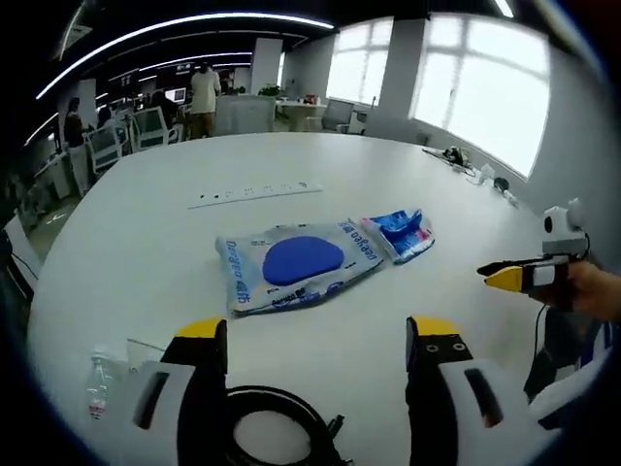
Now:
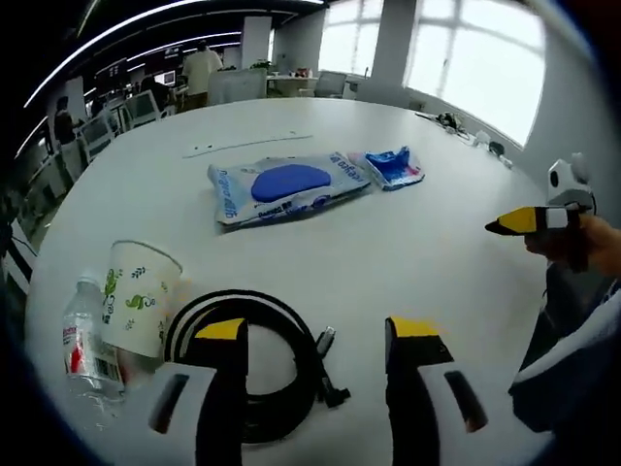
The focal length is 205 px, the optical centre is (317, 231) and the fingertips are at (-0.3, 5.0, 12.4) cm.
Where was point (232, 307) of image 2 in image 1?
[248, 399]
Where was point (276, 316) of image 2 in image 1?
[291, 407]
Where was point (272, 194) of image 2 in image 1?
[285, 278]
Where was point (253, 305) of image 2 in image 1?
[269, 397]
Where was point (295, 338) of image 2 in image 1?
[309, 424]
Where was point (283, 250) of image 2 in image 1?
[297, 342]
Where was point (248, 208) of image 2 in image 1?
[261, 292]
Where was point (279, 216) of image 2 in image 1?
[293, 303]
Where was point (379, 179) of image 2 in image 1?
[391, 252]
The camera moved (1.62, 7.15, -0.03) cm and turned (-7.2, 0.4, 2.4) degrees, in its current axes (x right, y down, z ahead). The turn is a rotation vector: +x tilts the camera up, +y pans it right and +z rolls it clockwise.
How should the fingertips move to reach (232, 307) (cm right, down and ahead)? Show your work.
Match in image 1: (248, 399)
Lens distortion: too large to triangulate
Estimated depth ≈ 14.3 cm
Right of the camera ≈ -6.6 cm
Down from the camera ≈ 6.0 cm
Offset = (right, down, depth) - fingertips = (-6.6, 6.0, 14.3) - (-0.3, 5.0, 12.4) = (-6.3, 1.0, 1.9) cm
Between the fingers? no
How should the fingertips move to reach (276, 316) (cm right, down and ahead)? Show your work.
Match in image 1: (291, 407)
Lens distortion: too large to triangulate
Estimated depth ≈ 14.4 cm
Right of the camera ≈ -3.1 cm
Down from the camera ≈ 6.5 cm
Offset = (right, down, depth) - fingertips = (-3.1, 6.5, 14.4) - (-0.3, 5.0, 12.4) = (-2.8, 1.5, 2.0) cm
Between the fingers? no
